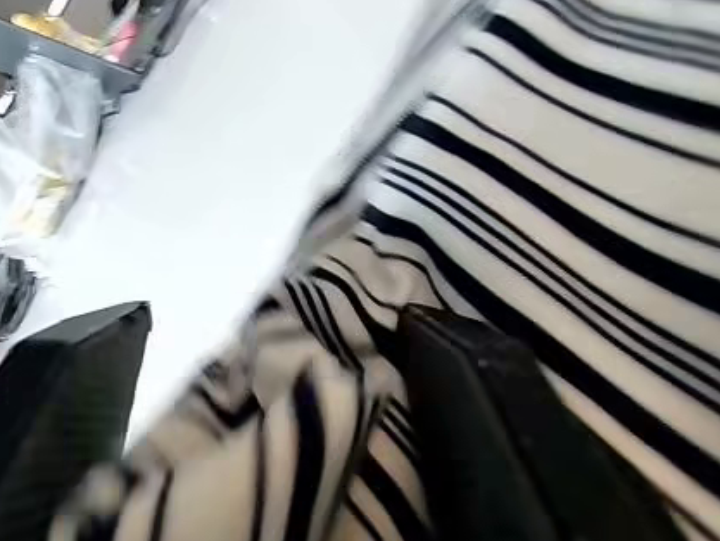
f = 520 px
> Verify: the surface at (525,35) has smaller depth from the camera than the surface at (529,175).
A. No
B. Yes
A
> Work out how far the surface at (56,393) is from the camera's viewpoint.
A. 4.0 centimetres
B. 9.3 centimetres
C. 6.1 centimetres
C
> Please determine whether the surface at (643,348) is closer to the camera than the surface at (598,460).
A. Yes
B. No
B
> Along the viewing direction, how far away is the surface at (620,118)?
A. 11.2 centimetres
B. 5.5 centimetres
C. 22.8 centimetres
A
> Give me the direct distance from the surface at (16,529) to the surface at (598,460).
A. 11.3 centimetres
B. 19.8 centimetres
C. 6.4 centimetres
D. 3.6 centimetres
C
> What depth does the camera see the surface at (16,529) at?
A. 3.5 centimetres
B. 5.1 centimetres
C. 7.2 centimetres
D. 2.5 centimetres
B
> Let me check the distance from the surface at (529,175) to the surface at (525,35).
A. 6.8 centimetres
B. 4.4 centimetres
B
